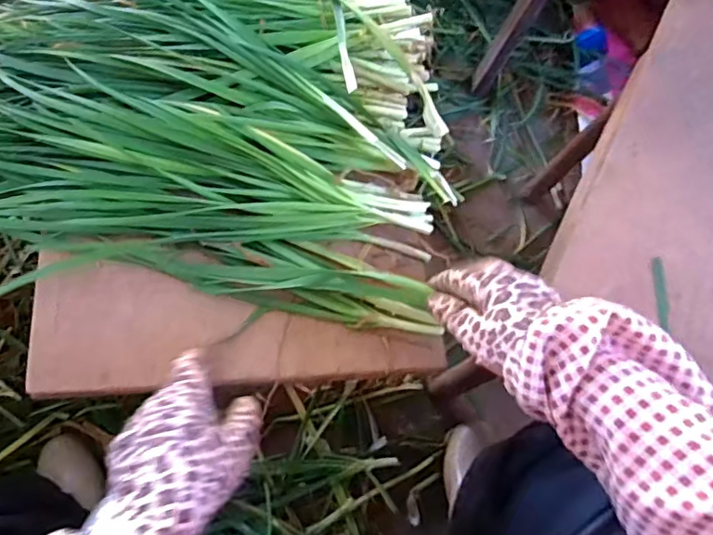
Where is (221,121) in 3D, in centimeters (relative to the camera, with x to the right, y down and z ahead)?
(-12.6, -13.5, 47.3)

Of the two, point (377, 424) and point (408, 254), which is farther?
point (377, 424)

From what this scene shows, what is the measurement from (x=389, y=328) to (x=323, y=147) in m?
0.173

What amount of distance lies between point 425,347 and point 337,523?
376mm

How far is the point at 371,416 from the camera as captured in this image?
31.98 inches

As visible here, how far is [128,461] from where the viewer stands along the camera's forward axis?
1.124 ft

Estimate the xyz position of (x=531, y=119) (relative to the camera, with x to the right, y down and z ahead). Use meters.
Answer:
(0.310, -0.281, 1.066)

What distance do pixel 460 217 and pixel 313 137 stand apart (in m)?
0.504

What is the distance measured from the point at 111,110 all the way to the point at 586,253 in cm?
42.8

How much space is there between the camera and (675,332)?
48.7cm

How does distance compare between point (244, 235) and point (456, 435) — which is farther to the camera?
point (456, 435)

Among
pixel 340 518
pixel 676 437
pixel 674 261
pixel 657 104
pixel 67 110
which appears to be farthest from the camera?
pixel 340 518

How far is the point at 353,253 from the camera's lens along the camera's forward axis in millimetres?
514

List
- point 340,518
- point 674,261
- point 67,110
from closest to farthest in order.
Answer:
point 67,110 → point 674,261 → point 340,518

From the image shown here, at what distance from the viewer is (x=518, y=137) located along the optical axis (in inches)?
41.28

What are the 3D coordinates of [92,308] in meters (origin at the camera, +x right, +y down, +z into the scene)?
(-0.231, 0.036, 0.441)

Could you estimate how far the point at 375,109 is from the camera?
1.752 ft

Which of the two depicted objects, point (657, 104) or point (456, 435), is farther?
point (456, 435)

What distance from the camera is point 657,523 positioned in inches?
13.35

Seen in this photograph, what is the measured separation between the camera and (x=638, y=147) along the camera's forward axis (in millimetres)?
547

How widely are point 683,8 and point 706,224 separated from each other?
26.7 cm

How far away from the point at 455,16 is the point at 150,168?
864mm

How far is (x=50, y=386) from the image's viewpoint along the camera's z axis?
41.1cm
